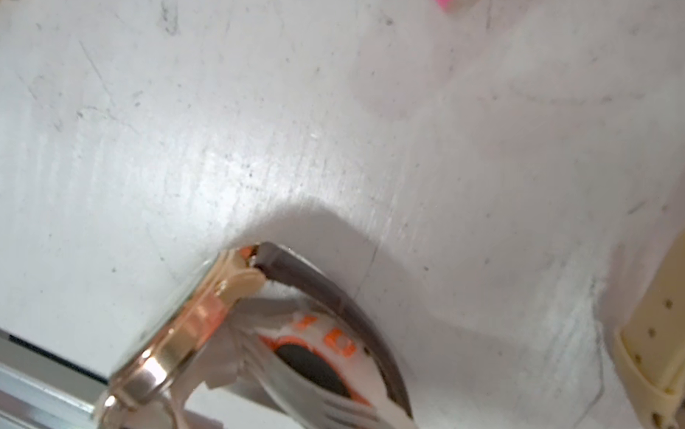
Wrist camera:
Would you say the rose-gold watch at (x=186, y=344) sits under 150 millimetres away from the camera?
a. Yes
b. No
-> a. Yes
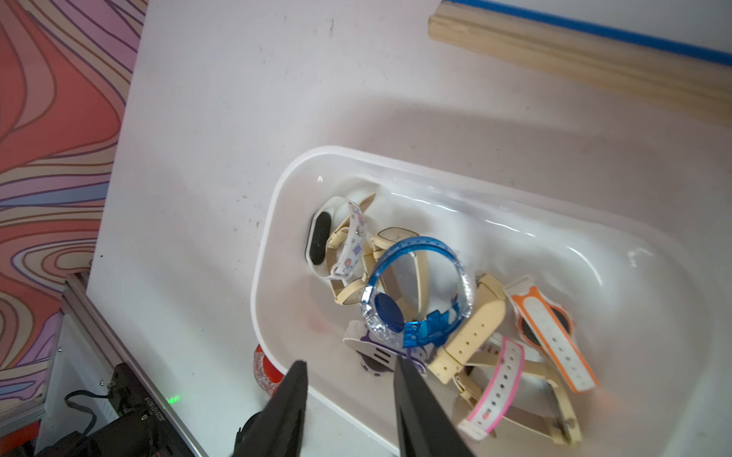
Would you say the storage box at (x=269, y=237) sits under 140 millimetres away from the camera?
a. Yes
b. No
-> b. No
